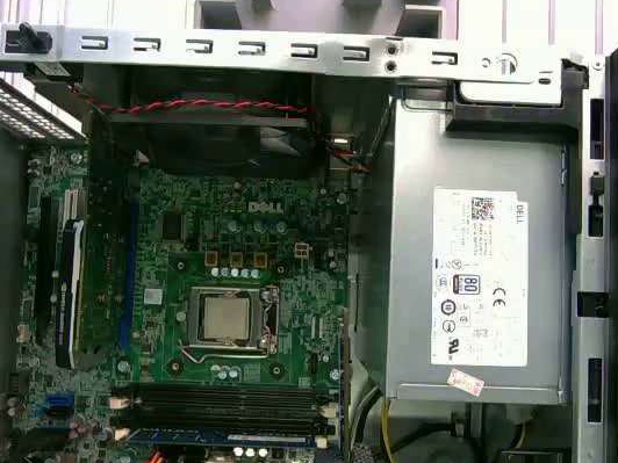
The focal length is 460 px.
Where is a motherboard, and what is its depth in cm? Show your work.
Location: (182, 304)
Edge pixels: (21, 300), (344, 327)
Span in the image = √((344 - 21)² + (327 - 300)²) = 324 px
Real span ≈ 24.2 cm
Distance = focal length · real span / span in the image = 460 · 24.2 / 324 = 34.4 cm
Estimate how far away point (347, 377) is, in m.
0.340
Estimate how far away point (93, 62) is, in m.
0.192
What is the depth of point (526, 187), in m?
0.206
